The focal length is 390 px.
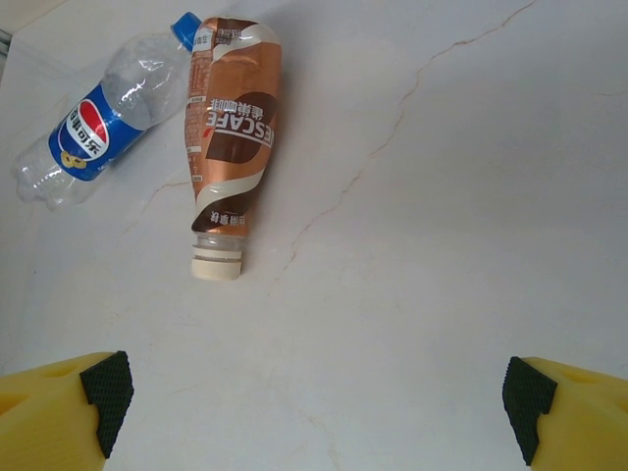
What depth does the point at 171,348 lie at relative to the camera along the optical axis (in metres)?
0.29

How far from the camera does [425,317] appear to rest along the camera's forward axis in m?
0.20

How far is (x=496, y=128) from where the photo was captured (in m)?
0.20

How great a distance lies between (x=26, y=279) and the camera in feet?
1.37

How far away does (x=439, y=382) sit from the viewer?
19.0 centimetres

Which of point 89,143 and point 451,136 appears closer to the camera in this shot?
point 451,136

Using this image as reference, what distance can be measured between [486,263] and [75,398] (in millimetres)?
178

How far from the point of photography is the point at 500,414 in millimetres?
175

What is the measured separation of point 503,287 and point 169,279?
0.24 metres

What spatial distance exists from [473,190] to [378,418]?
12.9cm

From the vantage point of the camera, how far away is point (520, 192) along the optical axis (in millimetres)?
189

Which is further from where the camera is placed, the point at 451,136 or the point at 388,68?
the point at 388,68

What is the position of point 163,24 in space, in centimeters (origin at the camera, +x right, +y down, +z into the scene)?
(-14.9, -21.2, 38.2)

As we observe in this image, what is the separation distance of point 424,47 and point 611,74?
0.319ft

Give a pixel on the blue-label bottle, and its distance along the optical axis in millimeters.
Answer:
(93,132), 316 millimeters

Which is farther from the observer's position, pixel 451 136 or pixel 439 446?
pixel 451 136

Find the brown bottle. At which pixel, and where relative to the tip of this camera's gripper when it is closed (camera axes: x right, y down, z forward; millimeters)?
(228, 137), offset (-52, -93, 140)

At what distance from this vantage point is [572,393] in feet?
0.23

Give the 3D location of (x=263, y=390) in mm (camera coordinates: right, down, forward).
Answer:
(-30, 96, 240)
